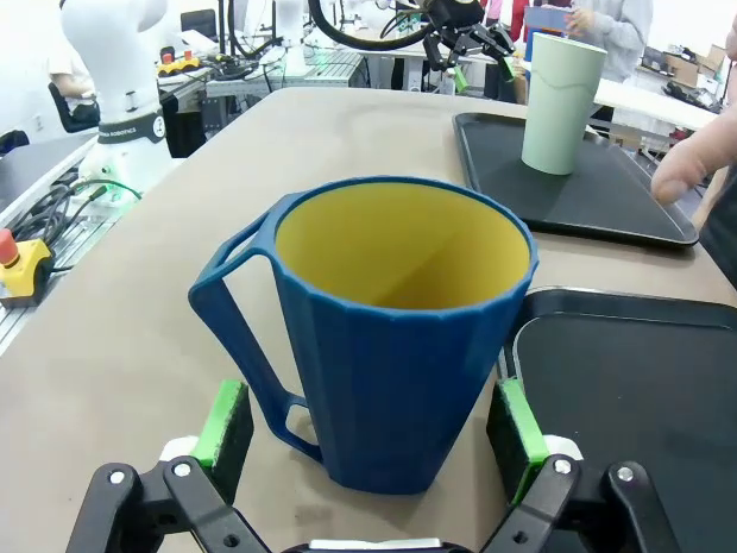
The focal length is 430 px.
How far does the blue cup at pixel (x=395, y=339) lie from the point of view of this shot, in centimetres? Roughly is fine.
10 cm
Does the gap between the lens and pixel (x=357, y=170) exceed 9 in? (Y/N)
Y
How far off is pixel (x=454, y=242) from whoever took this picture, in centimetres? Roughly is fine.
16 cm
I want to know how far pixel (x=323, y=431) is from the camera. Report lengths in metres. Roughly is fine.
0.15 m
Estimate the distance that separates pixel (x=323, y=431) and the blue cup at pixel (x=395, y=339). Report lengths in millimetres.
68 mm
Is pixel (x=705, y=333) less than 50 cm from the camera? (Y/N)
Y
